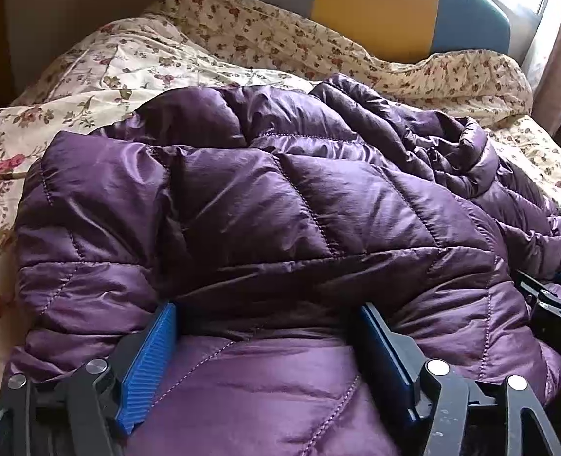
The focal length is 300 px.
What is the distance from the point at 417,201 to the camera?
135 mm

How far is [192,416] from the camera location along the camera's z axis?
0.220ft

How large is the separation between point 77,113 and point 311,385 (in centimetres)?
24.3

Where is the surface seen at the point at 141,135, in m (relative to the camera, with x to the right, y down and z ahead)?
(-0.072, -0.049, 0.141)

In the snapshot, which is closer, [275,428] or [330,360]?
[275,428]

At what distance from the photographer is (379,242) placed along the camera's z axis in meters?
0.114

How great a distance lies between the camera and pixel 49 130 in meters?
0.169

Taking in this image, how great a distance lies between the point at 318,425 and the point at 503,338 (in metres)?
0.090

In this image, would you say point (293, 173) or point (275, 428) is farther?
point (293, 173)

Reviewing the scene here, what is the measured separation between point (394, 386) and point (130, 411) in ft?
0.234

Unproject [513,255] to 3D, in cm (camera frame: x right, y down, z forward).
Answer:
(17.4, 2.0, 17.5)

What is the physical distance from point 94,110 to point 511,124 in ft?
3.599

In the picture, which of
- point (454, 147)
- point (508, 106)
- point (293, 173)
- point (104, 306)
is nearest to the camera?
point (104, 306)

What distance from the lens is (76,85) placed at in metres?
0.291

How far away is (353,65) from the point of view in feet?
2.180

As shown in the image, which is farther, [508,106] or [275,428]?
[508,106]

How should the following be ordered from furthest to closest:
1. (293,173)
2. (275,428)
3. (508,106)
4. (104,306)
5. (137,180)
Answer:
(508,106)
(293,173)
(137,180)
(104,306)
(275,428)

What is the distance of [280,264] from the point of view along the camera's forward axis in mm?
107

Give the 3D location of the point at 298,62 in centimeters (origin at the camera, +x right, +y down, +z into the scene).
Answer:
(4.9, -41.9, 67.8)

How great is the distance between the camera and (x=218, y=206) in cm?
11.1

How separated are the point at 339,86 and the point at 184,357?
0.220m

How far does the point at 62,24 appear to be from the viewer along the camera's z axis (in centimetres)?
67.9

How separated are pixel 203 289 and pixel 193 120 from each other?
0.297ft
